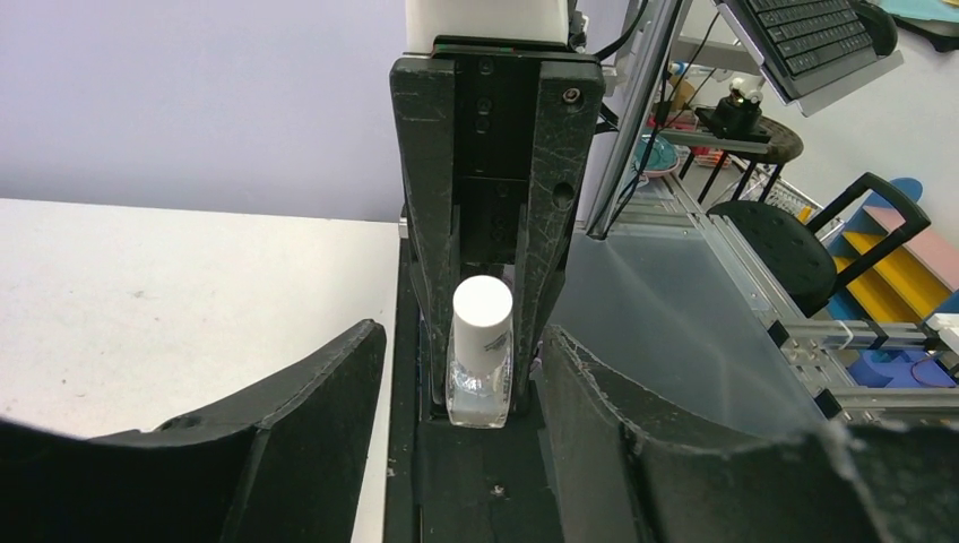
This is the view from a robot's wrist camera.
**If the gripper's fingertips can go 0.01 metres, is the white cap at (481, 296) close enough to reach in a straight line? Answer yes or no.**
No

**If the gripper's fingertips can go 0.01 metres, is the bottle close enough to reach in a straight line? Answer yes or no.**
No

